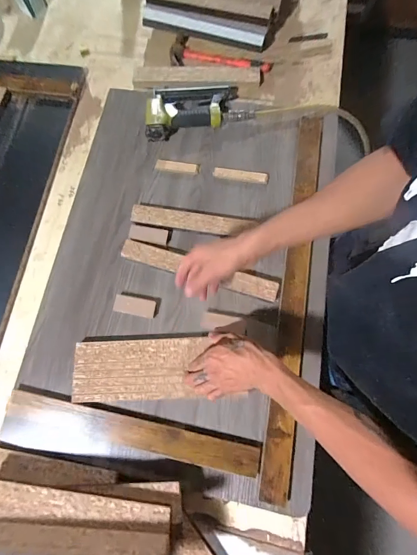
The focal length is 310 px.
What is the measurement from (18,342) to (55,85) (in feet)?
2.022

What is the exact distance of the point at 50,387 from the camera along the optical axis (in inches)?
23.49

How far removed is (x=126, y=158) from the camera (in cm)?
69.4

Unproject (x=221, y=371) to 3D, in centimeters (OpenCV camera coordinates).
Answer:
(1.5, 13.9, 49.2)

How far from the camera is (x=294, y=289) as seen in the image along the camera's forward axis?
0.609m

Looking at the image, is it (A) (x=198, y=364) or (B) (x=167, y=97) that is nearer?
(A) (x=198, y=364)

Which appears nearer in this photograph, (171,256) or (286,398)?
(286,398)

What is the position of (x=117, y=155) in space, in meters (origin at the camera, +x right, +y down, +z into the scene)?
(-0.214, -0.288, 0.693)

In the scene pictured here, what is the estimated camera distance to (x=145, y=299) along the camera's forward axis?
60.4 cm

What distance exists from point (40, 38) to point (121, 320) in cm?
82.4

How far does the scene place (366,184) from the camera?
417 millimetres

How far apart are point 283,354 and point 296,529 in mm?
269

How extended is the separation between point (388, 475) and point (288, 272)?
33.3 cm

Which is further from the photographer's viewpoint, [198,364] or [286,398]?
[198,364]

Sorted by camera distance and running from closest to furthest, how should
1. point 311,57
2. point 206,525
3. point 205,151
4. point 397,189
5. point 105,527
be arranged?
point 397,189 < point 105,527 < point 206,525 < point 205,151 < point 311,57

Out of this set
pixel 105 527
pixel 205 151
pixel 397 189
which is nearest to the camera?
pixel 397 189

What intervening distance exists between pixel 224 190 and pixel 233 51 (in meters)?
0.398

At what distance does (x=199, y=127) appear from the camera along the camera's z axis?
696 millimetres

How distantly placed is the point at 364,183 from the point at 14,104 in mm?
823

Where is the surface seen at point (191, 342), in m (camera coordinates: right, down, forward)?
(-0.034, 0.112, 0.578)

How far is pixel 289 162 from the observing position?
0.672m

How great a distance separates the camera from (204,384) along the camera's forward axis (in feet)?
1.650

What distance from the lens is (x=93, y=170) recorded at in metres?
0.688
